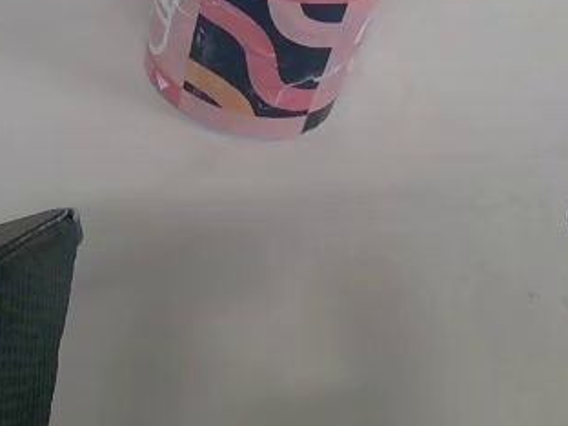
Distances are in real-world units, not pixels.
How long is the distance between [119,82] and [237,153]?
1.78 inches

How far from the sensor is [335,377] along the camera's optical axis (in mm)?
164

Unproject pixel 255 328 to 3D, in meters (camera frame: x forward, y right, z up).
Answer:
(0.167, -0.007, -0.027)

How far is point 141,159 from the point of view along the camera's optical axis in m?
0.199

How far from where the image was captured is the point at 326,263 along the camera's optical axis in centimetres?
18.9

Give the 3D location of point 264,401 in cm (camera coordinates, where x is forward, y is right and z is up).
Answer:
(15.4, -0.4, -4.0)

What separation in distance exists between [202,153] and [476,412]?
0.335ft

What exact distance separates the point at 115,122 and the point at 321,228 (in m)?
0.067

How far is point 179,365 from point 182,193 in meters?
0.056

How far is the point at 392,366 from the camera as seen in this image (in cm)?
17.0

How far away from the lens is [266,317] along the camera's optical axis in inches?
6.71

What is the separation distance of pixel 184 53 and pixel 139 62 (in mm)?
32

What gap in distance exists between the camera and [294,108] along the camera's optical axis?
216 mm

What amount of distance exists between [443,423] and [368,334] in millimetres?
27

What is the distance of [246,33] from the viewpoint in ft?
0.634

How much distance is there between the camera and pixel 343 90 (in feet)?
0.831

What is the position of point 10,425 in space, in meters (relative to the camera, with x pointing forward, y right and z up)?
(0.075, -0.029, -0.022)

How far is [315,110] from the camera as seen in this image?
22.1 centimetres
